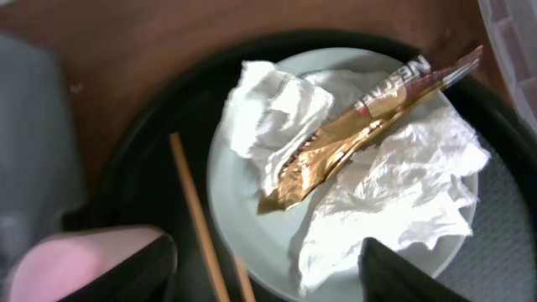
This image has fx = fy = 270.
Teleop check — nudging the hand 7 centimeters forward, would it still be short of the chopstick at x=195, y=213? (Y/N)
Y

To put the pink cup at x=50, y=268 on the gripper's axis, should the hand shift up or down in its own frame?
down

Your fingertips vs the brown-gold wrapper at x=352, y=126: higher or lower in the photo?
lower

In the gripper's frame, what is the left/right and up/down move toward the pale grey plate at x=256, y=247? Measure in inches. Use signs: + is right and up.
-0.3, -3.5

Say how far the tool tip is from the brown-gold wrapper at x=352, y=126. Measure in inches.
4.7

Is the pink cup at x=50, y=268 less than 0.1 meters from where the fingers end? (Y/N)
N

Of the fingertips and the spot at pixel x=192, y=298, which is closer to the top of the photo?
the fingertips

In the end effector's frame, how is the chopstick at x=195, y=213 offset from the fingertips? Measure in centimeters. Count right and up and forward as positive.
-6.3, -7.8, 12.1

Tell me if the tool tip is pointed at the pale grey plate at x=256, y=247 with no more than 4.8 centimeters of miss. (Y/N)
N

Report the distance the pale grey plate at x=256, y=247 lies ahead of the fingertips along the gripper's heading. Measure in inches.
3.7

